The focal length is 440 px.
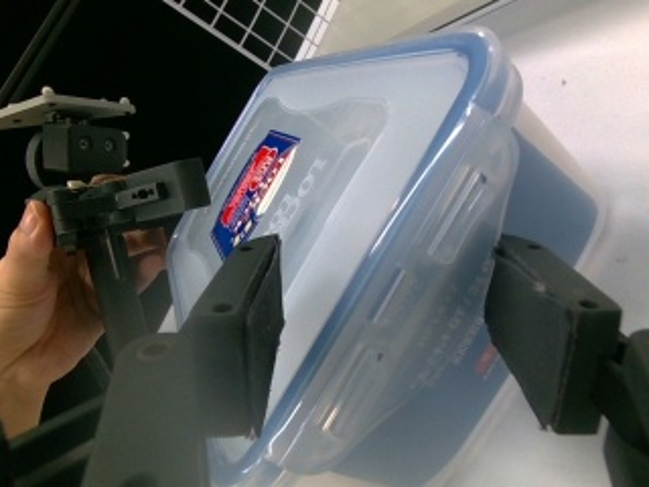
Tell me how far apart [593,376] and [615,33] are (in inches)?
5.44

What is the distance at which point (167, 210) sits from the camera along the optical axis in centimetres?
20.5

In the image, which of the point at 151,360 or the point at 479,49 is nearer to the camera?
the point at 151,360

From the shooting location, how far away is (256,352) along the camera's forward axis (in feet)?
0.257

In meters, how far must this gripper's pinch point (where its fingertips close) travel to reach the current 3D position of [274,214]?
0.059

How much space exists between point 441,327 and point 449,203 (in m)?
0.028

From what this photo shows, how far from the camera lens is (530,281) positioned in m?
0.076

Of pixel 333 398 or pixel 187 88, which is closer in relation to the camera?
pixel 333 398

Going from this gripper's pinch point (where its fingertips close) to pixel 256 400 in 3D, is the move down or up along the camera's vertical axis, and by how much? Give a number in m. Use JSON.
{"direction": "down", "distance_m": 0.022}

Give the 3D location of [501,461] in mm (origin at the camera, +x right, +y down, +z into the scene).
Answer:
(49, 60, 119)

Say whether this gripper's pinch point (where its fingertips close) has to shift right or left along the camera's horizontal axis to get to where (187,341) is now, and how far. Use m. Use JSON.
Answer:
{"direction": "left", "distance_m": 0.037}

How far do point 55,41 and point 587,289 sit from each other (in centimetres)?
130.9

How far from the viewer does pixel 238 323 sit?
0.073 m

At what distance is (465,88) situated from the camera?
96mm

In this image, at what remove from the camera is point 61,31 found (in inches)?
42.50

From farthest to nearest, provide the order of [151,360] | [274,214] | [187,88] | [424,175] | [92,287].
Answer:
[187,88], [92,287], [274,214], [424,175], [151,360]

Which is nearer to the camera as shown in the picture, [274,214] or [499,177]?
[499,177]

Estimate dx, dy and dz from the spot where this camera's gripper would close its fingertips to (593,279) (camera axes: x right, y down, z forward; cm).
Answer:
(6.1, 0.4, 0.8)

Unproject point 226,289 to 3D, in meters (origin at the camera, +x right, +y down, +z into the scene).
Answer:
(-0.018, 0.008, 0.082)

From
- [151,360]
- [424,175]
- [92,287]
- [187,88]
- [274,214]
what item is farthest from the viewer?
[187,88]

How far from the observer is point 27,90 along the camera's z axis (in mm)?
1062

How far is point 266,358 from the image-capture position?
0.279 feet

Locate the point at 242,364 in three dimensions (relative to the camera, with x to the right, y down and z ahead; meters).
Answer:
(-0.014, 0.020, 0.075)

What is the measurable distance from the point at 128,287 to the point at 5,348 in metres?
0.080

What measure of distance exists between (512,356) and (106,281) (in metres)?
0.218

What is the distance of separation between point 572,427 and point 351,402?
0.167 ft

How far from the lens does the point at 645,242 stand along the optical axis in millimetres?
112
